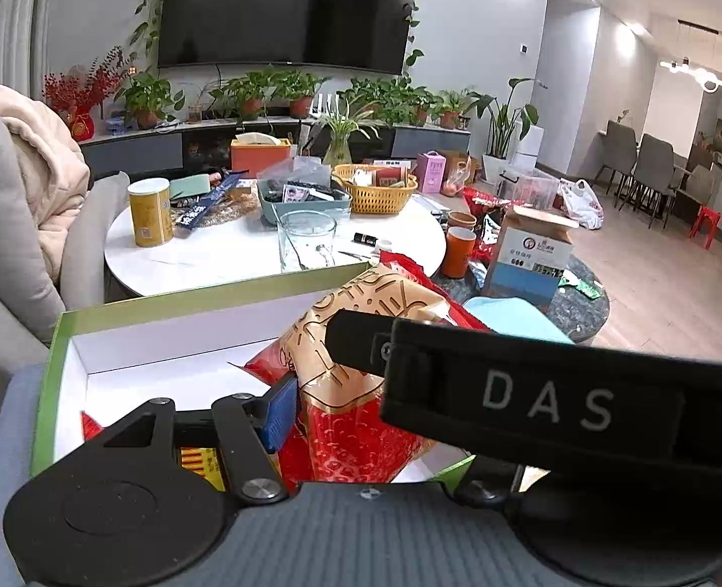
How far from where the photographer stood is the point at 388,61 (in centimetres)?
218.3

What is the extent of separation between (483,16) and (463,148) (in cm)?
114.7

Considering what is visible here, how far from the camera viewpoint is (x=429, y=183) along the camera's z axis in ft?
7.696

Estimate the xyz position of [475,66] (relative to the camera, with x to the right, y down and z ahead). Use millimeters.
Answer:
(883, -1774, 2454)

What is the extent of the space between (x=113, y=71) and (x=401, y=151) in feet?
6.268

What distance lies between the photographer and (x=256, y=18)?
1692mm

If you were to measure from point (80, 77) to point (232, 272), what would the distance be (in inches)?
76.71

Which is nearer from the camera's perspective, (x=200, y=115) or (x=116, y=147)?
(x=116, y=147)

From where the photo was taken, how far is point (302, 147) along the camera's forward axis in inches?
42.09

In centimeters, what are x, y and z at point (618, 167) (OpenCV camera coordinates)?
(272.1, -133.9, 314.1)

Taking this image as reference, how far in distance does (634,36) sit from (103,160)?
5.529 m

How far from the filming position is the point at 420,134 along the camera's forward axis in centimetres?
238.9

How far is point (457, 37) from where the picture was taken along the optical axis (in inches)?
89.19

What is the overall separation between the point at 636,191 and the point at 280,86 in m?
4.004

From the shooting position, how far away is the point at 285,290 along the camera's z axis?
12.28 inches

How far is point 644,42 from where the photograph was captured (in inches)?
117.50

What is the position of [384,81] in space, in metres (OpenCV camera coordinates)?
(0.148, -1.420, 2.243)

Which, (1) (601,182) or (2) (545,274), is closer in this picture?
(2) (545,274)

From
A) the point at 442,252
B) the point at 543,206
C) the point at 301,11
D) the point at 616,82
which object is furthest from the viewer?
the point at 616,82

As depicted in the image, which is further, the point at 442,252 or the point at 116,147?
the point at 116,147

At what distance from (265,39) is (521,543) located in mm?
2396

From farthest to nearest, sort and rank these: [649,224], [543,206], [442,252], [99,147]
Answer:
[649,224] > [543,206] > [99,147] > [442,252]

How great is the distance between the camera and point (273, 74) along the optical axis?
187.0cm
